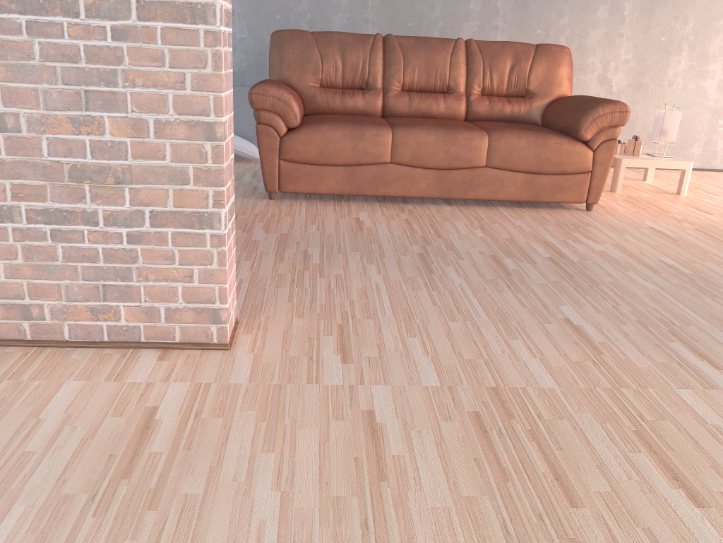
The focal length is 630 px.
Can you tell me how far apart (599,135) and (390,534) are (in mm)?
3077

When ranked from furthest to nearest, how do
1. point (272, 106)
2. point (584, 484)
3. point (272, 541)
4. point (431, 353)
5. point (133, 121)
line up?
1. point (272, 106)
2. point (431, 353)
3. point (133, 121)
4. point (584, 484)
5. point (272, 541)

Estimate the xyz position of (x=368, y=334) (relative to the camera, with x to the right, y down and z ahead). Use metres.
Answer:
(0.02, 0.20, 2.00)

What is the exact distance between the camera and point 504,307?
2270mm

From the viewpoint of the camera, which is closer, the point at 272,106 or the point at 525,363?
the point at 525,363

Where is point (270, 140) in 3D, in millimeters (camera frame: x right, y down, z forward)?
(-510, -737, 3523)

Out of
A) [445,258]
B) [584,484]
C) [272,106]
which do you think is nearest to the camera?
[584,484]

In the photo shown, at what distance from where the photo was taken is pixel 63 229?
5.56 feet

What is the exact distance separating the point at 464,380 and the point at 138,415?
86 centimetres

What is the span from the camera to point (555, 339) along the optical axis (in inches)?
80.0

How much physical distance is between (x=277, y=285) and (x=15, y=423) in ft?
3.54

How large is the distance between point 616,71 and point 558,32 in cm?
60

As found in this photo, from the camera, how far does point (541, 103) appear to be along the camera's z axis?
4.20 m

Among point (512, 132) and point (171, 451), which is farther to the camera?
point (512, 132)

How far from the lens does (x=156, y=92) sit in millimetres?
1593

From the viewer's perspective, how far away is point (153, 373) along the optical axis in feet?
5.54

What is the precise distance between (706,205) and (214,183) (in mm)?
3658

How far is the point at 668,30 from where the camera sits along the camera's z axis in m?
5.14

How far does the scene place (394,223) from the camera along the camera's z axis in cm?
331

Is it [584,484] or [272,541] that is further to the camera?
[584,484]

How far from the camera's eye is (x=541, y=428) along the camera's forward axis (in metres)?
1.54

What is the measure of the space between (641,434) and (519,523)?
50 centimetres

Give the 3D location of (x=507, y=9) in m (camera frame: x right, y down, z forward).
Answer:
(1.17, -2.09, 5.01)
